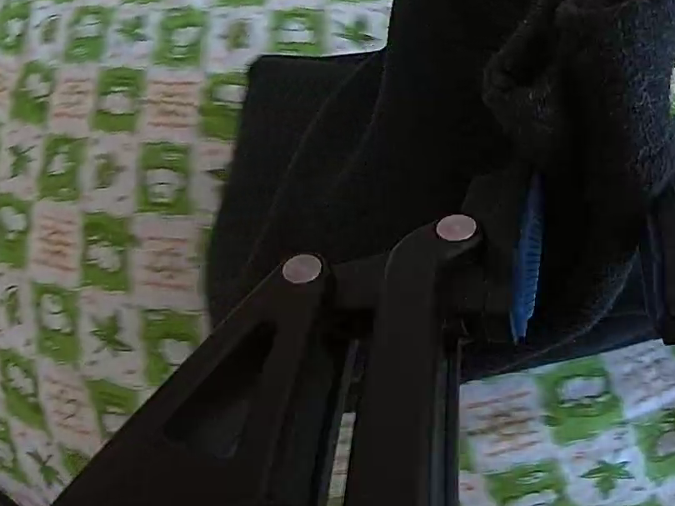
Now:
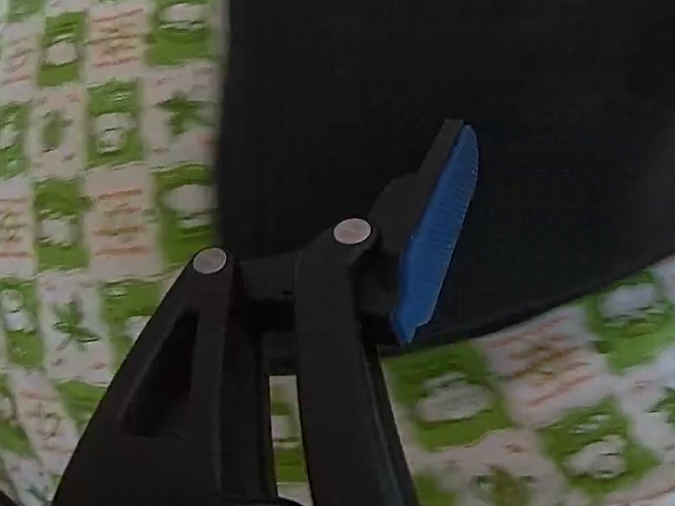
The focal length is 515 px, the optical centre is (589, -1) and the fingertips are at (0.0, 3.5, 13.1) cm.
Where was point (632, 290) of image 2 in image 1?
[585, 381]
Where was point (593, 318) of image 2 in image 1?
[550, 397]
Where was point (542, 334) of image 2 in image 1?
[507, 404]
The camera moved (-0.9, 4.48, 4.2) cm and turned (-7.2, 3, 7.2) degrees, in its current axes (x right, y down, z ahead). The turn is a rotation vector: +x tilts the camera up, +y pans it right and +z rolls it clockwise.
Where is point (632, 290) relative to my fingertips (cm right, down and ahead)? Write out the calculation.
Same point in image 1: (585, 381)
Lens distortion: too large to triangulate
Estimated depth ≈ 19.4 cm
Right of the camera ≈ 1.8 cm
Down from the camera ≈ 12.4 cm
From the fingertips = (right, down, depth) - fingertips = (1.8, 12.4, 19.4) - (0.0, 3.5, 13.1) = (1.8, 8.9, 6.3) cm
Would closing now pinch that exact spot? no
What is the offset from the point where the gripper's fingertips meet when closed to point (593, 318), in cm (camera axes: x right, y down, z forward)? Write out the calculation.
Same point in image 1: (550, 397)
Lens distortion: too large to triangulate
Estimated depth ≈ 18.2 cm
Right of the camera ≈ 0.2 cm
Down from the camera ≈ 13.1 cm
From the fingertips = (right, down, depth) - fingertips = (0.2, 13.1, 18.2) - (0.0, 3.5, 13.1) = (0.2, 9.6, 5.1) cm
Would closing now pinch that exact spot? no
